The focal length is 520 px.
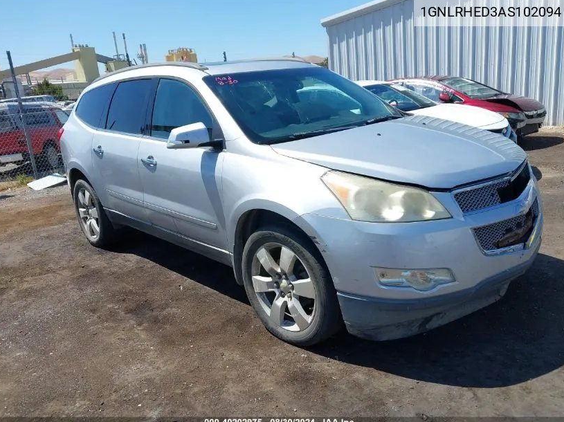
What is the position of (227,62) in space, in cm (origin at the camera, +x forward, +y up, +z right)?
(439, 126, -46)

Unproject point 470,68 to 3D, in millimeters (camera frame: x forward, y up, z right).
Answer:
(13643, 3747, 4959)

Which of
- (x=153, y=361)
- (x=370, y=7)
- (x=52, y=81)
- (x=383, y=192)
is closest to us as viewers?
(x=383, y=192)

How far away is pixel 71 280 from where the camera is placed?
5.03 metres

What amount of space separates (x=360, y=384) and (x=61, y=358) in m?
2.05

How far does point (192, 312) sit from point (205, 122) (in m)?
1.48

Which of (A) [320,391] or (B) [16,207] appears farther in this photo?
(B) [16,207]

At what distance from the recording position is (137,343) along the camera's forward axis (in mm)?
3680

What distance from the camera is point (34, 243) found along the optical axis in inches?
253

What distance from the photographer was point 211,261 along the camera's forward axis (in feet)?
16.9

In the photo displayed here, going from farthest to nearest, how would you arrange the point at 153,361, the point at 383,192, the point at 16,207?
the point at 16,207
the point at 153,361
the point at 383,192

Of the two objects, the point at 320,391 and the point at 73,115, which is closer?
the point at 320,391

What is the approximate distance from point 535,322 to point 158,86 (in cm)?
339

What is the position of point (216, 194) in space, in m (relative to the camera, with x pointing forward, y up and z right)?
(3.66, 0.12, -0.46)

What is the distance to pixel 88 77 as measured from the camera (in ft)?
163

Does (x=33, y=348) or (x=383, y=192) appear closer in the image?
(x=383, y=192)

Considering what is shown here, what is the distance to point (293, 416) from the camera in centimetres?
273

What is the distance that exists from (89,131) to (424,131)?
3392 mm

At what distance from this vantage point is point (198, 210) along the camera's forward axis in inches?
154

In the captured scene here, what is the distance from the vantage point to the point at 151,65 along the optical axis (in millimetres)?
4629

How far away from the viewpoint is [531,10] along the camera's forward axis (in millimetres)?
12271

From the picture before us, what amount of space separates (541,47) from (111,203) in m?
11.5

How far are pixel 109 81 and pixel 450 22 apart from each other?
36.1 feet
